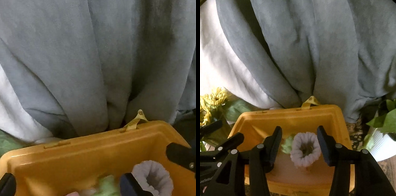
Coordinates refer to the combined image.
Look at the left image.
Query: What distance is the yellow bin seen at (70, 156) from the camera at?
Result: 221 millimeters
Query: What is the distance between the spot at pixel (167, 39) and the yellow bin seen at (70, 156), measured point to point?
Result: 226 millimeters
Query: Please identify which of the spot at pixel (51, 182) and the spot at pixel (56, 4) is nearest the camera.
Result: The spot at pixel (56, 4)
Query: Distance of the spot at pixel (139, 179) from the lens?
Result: 204 millimeters
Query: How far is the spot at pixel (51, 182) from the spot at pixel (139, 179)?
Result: 147 millimeters
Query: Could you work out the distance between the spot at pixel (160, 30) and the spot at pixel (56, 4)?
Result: 154 millimeters
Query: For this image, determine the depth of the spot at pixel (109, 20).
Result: 195 millimeters
